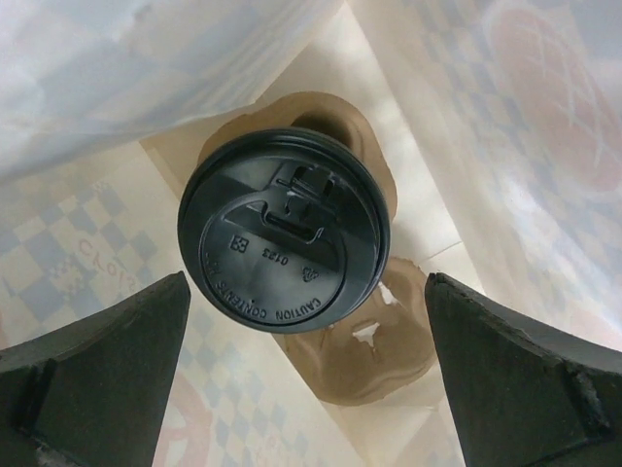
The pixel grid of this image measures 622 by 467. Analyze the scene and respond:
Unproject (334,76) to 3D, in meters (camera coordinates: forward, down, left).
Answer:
(0.265, -0.099, -0.015)

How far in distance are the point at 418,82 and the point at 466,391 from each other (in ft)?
0.667

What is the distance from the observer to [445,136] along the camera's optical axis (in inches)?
10.59

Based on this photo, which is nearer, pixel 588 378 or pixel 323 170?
pixel 588 378

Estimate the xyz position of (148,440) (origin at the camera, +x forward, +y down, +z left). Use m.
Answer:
(0.111, 0.055, 0.043)

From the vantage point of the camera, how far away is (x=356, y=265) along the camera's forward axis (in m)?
0.167

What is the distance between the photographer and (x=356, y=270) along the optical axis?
6.63 inches

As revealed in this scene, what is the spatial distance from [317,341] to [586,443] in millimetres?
270

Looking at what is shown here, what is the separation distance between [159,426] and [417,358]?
22.4cm

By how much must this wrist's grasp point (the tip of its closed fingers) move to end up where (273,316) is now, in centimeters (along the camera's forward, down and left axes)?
(3.0, 1.8, 1.4)

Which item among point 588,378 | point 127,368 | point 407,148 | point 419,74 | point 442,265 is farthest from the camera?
point 442,265

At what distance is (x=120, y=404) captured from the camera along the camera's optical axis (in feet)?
0.313

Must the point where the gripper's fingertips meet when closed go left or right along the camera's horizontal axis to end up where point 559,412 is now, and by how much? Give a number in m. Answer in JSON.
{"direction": "right", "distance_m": 0.044}

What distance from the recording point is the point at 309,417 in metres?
0.258

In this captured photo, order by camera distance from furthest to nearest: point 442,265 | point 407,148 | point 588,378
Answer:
point 442,265, point 407,148, point 588,378

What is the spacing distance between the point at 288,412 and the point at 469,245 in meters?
0.177

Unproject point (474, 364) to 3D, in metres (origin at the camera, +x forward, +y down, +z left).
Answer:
(0.106, 0.033, -0.042)

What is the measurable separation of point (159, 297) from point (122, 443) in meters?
0.039

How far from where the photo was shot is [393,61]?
26.2 cm

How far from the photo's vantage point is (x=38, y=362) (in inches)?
2.78

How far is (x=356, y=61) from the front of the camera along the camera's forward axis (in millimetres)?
264

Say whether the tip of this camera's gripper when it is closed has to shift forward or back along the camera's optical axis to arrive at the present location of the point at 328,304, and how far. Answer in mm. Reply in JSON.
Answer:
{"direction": "forward", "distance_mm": 26}

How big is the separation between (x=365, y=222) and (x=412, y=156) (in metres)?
0.145

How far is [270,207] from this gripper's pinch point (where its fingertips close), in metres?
0.033

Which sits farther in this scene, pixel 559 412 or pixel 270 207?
pixel 270 207

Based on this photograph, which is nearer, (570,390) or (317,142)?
(570,390)

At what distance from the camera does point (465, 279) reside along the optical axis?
1.073 feet
